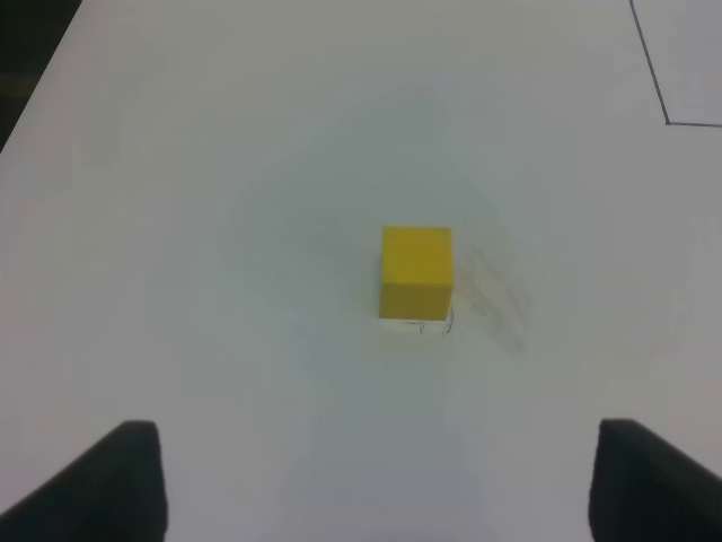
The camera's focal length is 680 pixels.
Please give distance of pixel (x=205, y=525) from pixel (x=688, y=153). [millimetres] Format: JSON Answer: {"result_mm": 388}
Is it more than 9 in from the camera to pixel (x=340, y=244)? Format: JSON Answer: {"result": true}
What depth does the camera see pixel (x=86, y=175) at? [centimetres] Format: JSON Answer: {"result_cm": 46.7}
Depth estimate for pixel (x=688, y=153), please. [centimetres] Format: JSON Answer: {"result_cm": 47.5}
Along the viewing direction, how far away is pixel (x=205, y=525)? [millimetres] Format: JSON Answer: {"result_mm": 339}
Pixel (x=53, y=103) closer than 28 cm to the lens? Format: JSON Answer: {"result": false}
